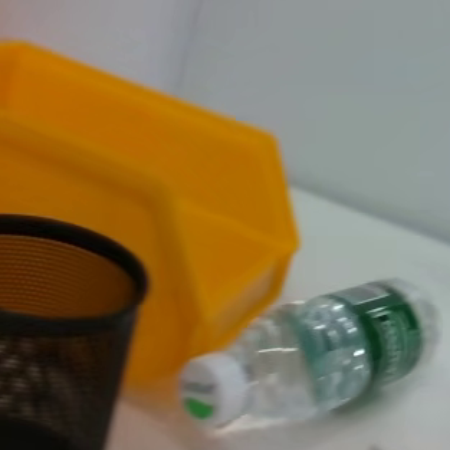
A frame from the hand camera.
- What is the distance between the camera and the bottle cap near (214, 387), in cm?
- Around 39.6cm.
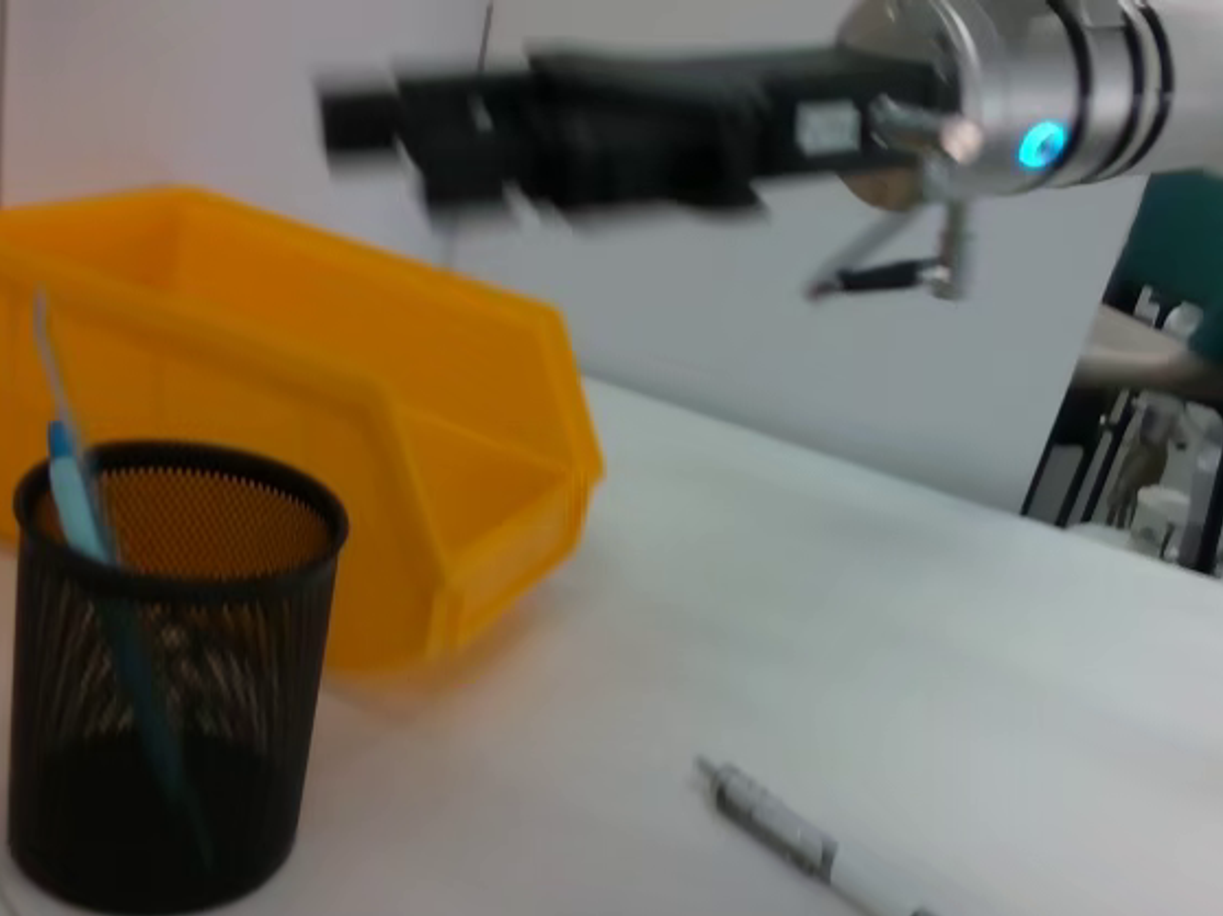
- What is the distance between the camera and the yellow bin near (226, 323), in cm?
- Around 43.8cm.
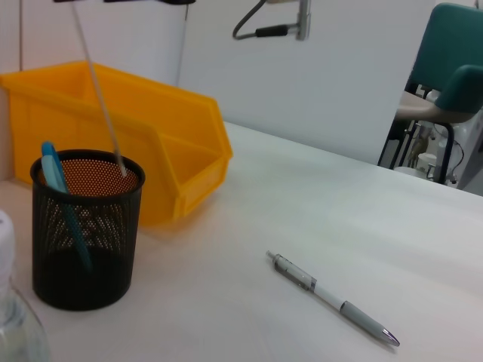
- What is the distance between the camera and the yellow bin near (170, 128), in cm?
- Around 56.0cm.
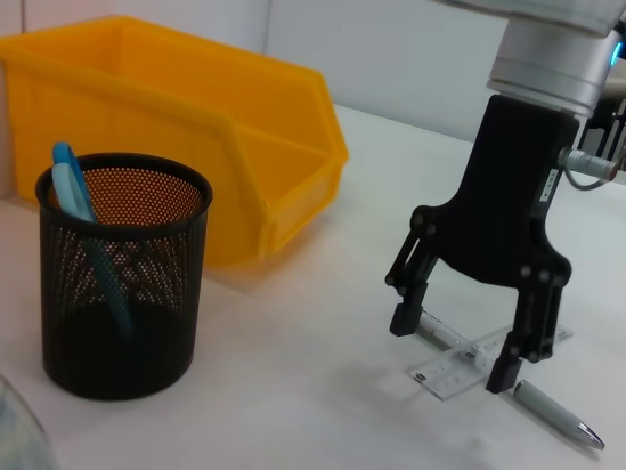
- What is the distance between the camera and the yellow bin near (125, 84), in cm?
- Around 43.1cm.
